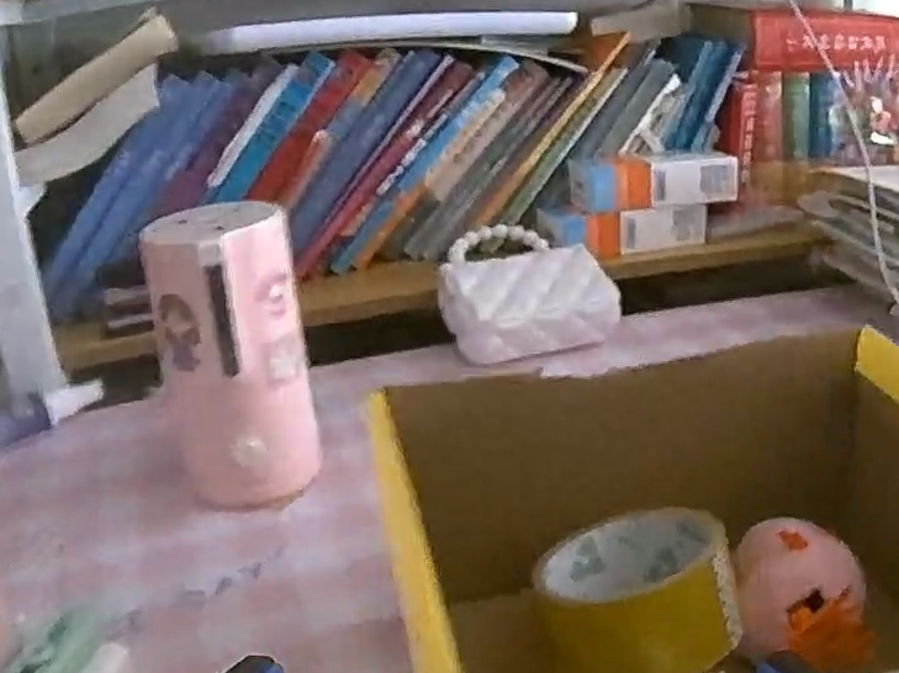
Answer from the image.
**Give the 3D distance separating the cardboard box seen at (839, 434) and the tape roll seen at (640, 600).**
16.5 centimetres

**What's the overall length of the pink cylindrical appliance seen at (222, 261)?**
17.1 centimetres

